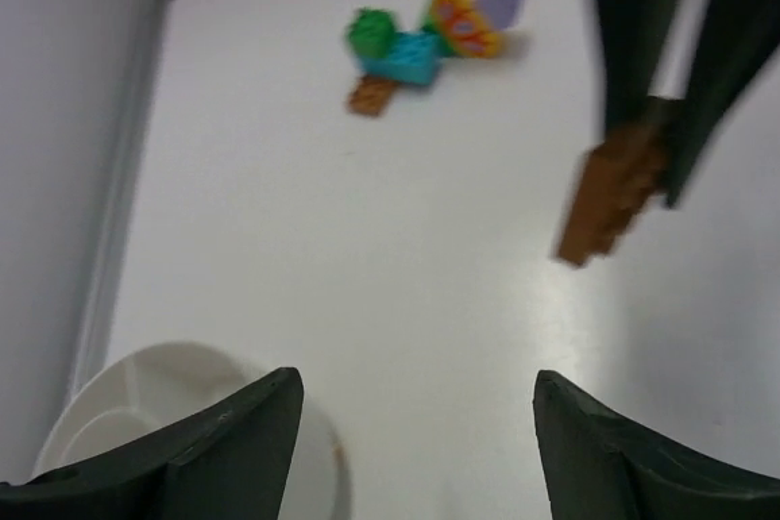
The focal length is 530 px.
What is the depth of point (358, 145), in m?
0.426
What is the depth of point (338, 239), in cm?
39.8
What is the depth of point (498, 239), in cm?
36.4
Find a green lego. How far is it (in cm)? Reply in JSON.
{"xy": [370, 37], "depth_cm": 40.4}
